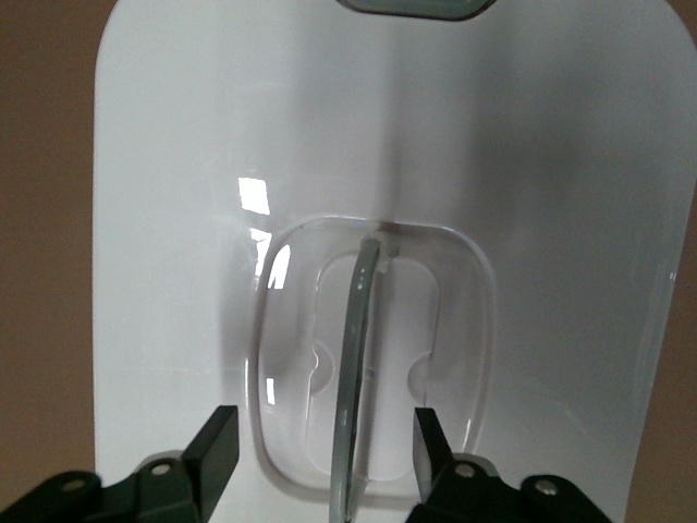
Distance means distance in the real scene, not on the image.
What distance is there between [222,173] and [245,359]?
88 millimetres

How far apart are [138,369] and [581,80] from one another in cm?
24.0

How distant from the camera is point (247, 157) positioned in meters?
0.186

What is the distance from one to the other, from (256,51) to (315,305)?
113 mm

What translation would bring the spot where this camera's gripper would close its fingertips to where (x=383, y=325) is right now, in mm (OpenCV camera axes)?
(25, -35, 31)

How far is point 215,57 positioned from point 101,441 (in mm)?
196

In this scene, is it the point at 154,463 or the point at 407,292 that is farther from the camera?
the point at 407,292

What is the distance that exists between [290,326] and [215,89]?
0.110m

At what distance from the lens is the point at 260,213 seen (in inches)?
7.49

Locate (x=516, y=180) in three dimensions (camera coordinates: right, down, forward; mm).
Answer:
(72, -37, 183)

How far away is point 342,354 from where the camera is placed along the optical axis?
191 millimetres

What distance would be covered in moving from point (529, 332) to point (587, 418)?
54mm

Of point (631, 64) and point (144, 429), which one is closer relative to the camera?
point (631, 64)

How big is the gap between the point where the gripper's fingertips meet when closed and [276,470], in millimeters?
70

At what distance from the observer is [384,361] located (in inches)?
7.85

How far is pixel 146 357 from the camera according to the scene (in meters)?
0.205

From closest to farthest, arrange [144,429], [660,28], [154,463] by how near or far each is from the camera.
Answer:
[154,463], [660,28], [144,429]

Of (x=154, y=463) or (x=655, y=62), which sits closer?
(x=154, y=463)

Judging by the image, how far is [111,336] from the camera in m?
0.203

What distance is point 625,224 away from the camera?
0.609 feet

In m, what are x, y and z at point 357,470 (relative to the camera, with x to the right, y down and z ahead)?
(0.003, 0.101, 0.209)

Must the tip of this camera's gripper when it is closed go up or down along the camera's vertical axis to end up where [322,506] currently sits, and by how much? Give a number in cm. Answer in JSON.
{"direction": "down", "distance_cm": 6.0}

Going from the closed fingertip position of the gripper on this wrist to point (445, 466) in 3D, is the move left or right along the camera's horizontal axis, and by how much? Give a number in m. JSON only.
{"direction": "right", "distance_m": 0.035}

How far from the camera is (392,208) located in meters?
0.187

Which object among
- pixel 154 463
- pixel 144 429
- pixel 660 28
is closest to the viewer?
pixel 154 463

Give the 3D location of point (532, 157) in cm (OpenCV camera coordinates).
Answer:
(7.8, -4.7, 18.1)

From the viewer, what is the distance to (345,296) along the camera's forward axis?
0.637 feet
